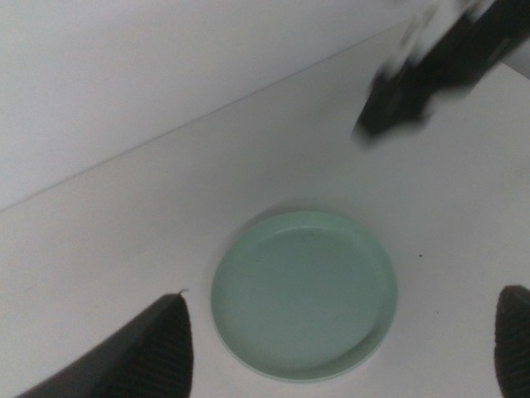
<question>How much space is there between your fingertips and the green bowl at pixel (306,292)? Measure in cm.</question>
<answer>42.7 cm.</answer>
